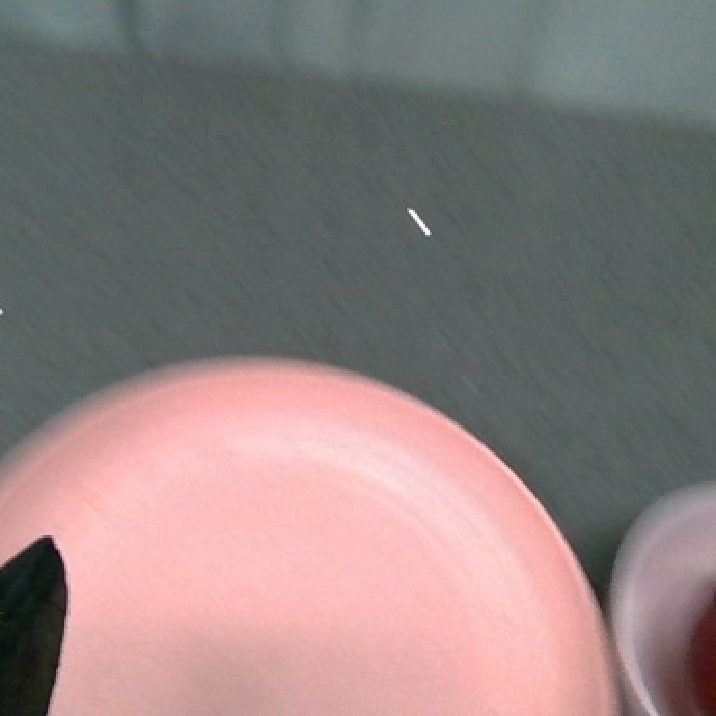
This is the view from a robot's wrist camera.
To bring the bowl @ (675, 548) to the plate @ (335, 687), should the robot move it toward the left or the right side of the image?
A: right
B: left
B
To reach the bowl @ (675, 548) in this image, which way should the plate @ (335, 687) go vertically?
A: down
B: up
B
